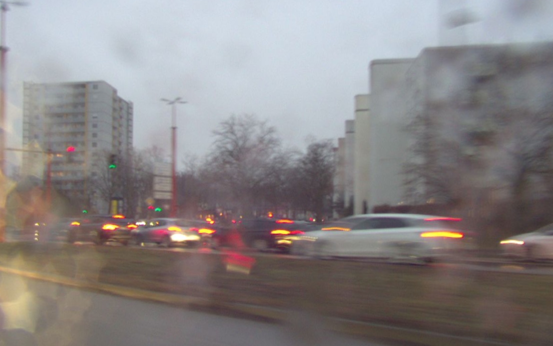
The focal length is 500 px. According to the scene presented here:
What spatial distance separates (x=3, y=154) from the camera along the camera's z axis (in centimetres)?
2483

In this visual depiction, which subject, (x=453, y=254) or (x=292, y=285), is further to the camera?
(x=453, y=254)

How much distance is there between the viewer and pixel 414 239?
45.9ft

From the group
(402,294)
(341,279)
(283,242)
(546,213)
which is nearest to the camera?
(402,294)

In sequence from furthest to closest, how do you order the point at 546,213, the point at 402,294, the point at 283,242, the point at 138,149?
the point at 138,149, the point at 546,213, the point at 283,242, the point at 402,294

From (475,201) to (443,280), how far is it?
1168 inches

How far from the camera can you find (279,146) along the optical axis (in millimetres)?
68287

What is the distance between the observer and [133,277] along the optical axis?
34.9 feet

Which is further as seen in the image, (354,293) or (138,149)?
(138,149)

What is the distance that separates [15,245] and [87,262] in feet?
35.1

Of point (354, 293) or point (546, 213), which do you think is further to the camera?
point (546, 213)

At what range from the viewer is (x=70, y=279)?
9.84 metres

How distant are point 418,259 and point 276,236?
25.1 feet

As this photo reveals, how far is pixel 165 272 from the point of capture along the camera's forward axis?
12298 millimetres

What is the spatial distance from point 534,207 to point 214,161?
46.1 meters

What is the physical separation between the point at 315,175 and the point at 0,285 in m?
42.8

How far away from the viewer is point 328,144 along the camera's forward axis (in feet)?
172

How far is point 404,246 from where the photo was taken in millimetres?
14082

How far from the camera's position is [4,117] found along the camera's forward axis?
25.0 m

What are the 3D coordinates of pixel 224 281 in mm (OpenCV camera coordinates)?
(-1112, 2237, 10398)

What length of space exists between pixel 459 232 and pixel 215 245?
13.2 metres

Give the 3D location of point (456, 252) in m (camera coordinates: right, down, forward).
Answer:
(3.99, 1.75, 11.55)

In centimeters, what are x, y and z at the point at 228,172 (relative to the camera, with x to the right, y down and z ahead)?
(-656, -12, 6675)
